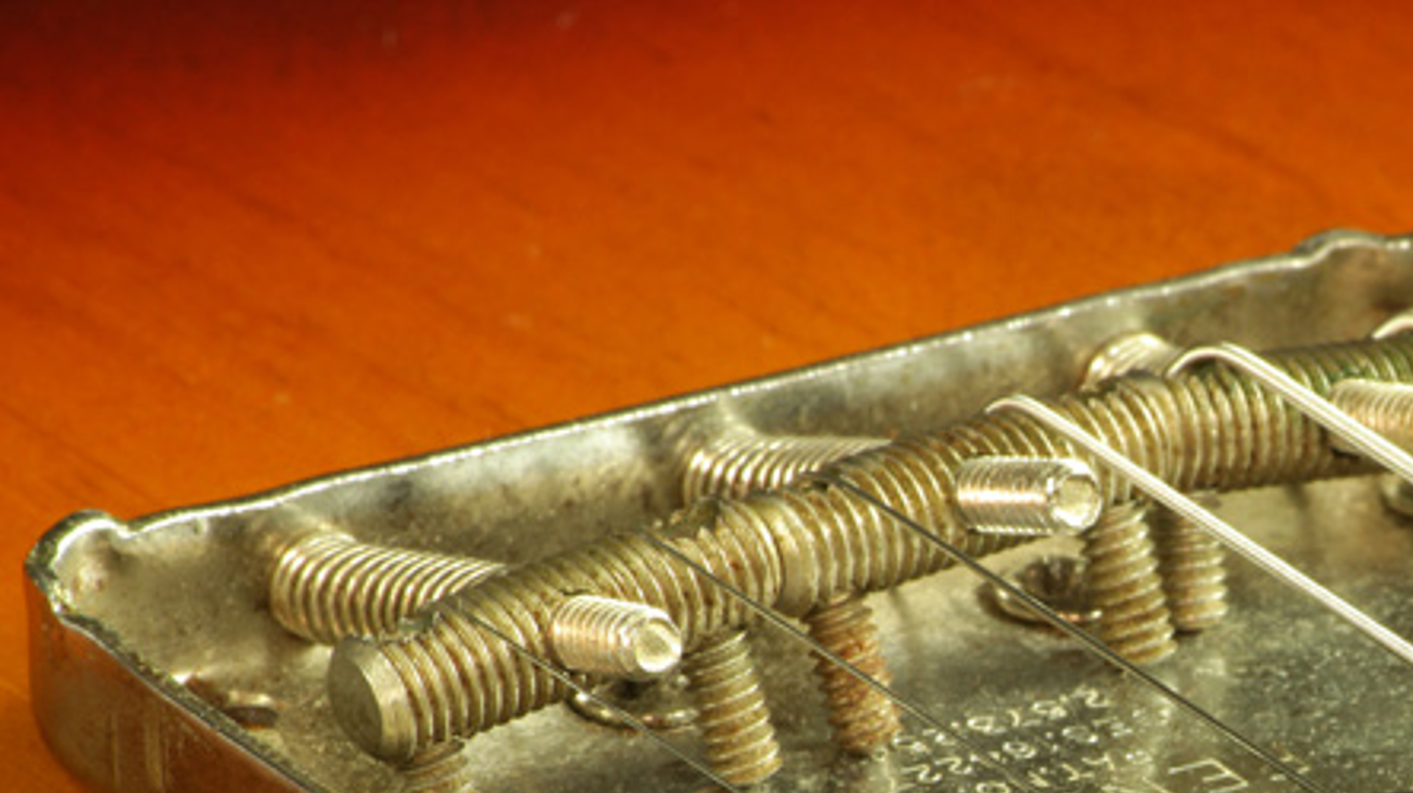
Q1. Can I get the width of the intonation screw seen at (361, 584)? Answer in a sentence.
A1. In reality, the intonation screw seen at (361, 584) is 0.005 meters wide.

